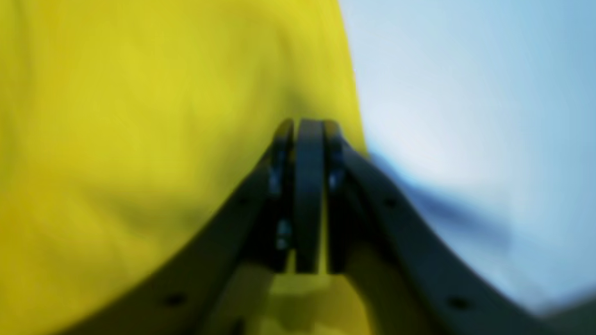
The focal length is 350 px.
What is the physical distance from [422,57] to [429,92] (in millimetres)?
16

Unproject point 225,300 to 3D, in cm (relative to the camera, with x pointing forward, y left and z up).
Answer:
(6.3, 1.3, -2.4)

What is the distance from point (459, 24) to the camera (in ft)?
0.517

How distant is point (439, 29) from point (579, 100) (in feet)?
0.234

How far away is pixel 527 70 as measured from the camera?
15.6cm

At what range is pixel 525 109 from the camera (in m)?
0.157

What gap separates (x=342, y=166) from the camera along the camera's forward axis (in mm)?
93

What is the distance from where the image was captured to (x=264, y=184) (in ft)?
0.291

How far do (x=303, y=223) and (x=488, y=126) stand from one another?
0.380 feet

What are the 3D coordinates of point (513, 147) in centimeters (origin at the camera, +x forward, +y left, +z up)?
(15.8, -10.0, 0.9)

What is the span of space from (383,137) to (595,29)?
0.344 ft

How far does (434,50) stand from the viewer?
6.28 inches

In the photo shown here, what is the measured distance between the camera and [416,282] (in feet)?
0.194

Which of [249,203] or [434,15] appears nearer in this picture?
[249,203]

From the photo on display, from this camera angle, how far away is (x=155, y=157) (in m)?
0.149

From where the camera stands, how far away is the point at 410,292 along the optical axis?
5.9cm

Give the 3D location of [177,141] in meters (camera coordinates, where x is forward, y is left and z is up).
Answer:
(0.148, 0.049, 0.011)

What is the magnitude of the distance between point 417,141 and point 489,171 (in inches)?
1.43

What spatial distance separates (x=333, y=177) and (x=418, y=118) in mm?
88

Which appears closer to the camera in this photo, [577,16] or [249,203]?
[249,203]
